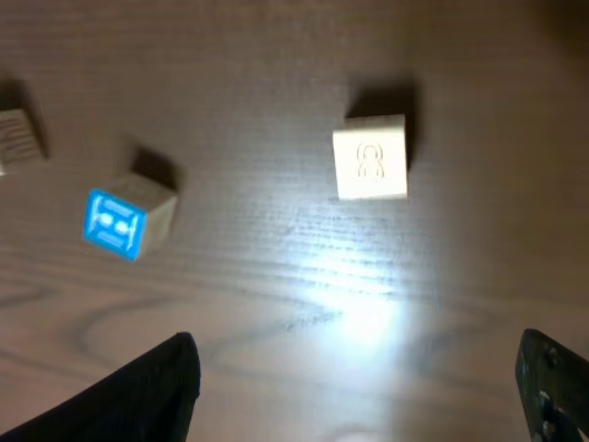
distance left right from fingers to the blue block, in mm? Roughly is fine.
Left by 117 mm.

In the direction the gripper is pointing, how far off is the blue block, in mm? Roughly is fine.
104 mm.

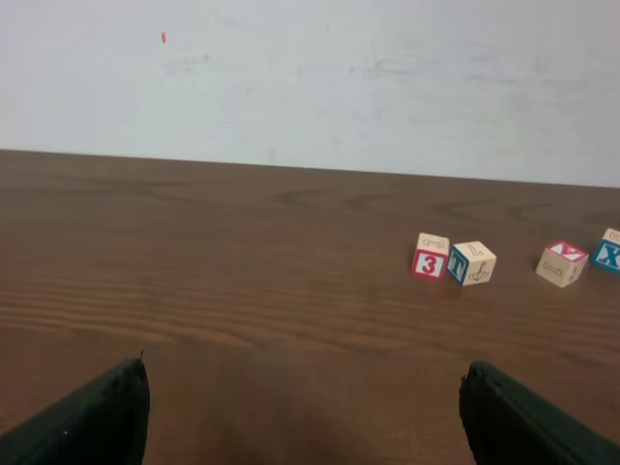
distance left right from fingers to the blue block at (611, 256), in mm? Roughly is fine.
Right by 308 mm.

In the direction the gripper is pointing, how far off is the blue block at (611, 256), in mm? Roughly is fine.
296 mm.

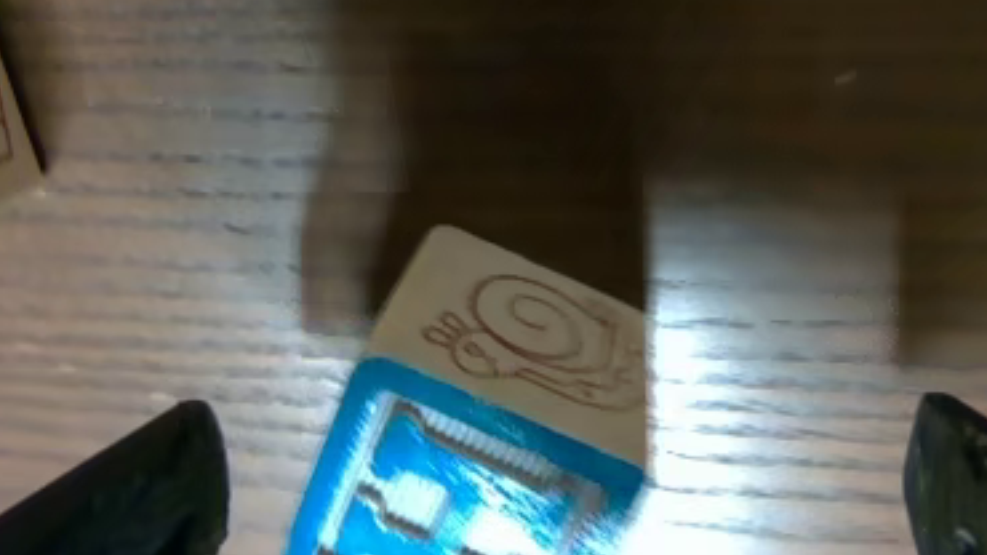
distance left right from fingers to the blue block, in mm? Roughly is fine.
Left by 8 mm.

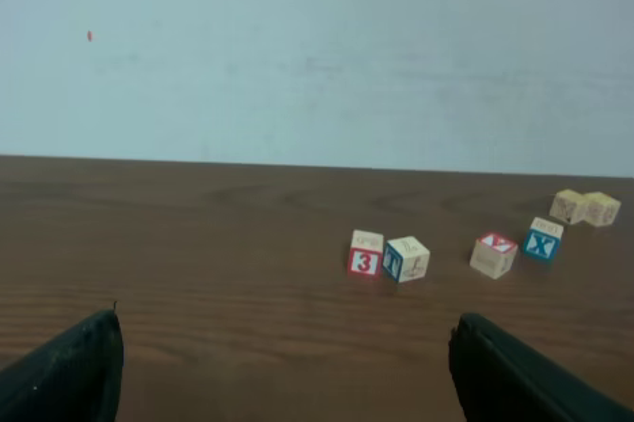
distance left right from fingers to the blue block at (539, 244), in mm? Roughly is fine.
Right by 261 mm.

